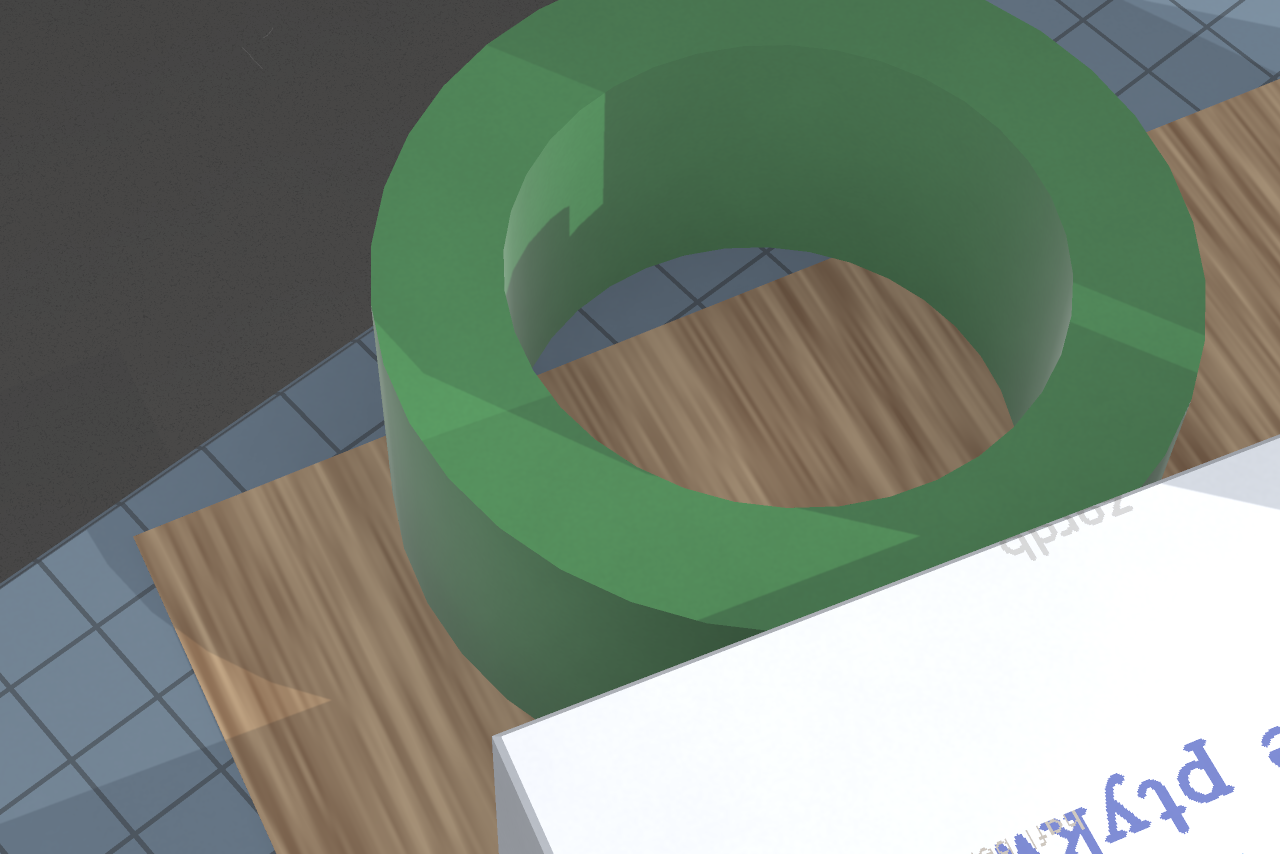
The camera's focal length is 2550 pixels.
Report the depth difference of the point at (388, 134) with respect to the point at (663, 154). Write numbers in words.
one thousand one hundred seventy-seven millimetres

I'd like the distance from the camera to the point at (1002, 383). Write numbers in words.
three hundred eighty-five millimetres

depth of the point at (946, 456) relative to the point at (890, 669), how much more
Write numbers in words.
one hundred one millimetres

